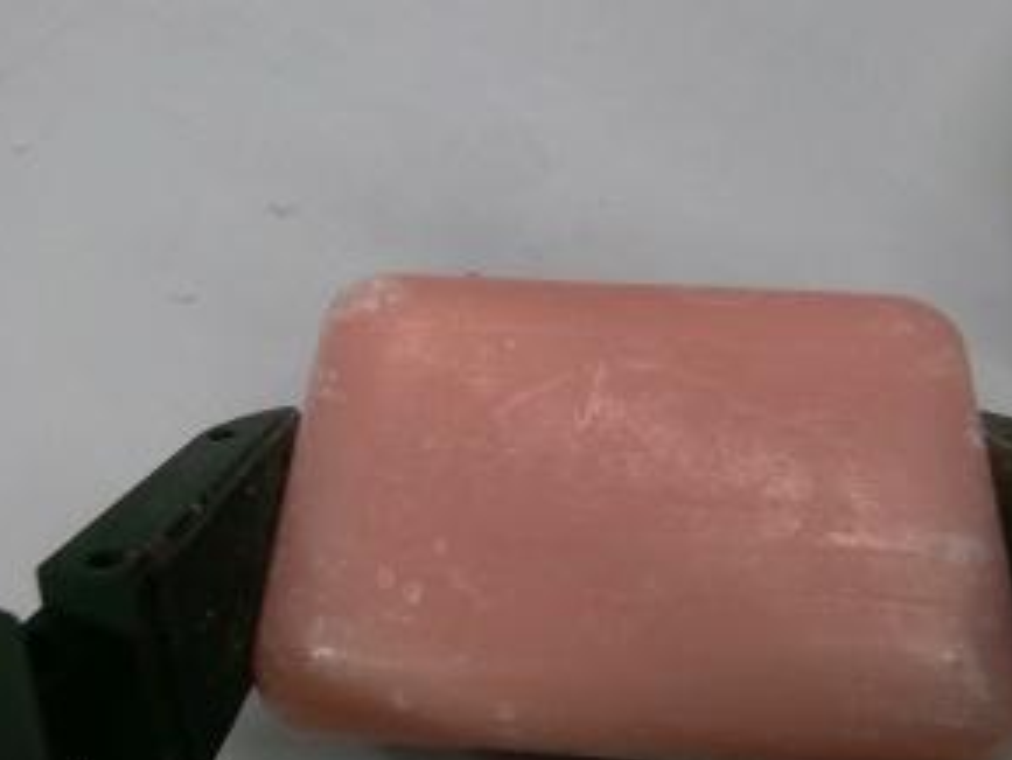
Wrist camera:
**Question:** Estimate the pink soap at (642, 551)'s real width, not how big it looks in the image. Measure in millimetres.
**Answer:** Probably around 47 mm.

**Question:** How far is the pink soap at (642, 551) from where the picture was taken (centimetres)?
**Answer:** It's about 7.1 cm away.

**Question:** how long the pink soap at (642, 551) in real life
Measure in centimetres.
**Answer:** 7.0 cm end to end.

